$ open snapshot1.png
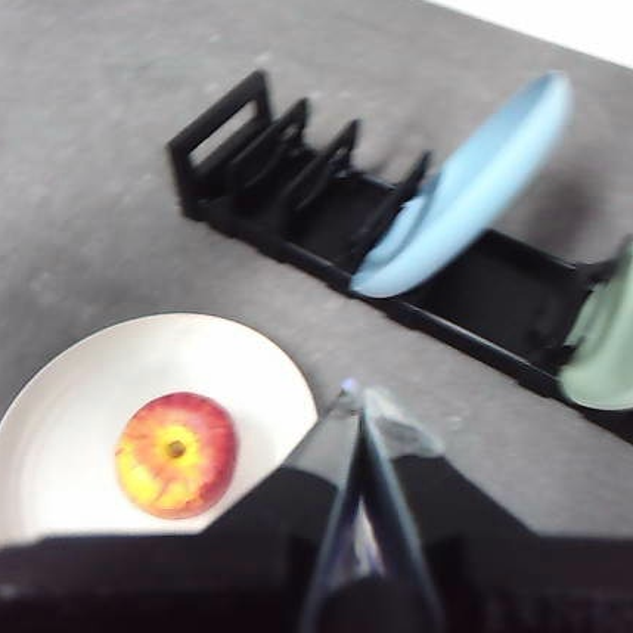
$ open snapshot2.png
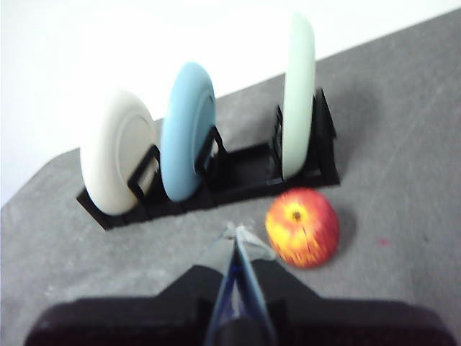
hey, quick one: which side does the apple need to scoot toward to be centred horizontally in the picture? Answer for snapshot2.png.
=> Left
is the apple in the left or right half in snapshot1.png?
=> Left
